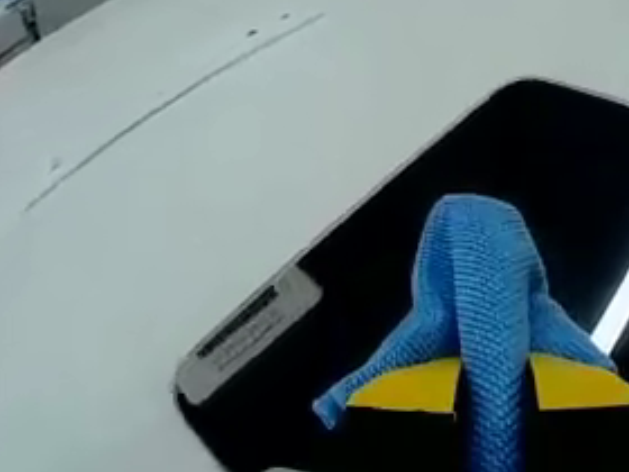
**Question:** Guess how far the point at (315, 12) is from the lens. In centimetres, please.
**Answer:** 39 cm

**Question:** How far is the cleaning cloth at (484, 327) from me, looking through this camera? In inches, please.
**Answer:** 4 in

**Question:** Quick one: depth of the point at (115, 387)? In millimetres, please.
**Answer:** 174 mm

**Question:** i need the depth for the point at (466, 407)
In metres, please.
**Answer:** 0.09 m

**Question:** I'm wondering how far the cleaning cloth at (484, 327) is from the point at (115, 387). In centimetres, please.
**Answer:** 15 cm

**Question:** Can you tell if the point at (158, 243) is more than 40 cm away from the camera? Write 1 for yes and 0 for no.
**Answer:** 0

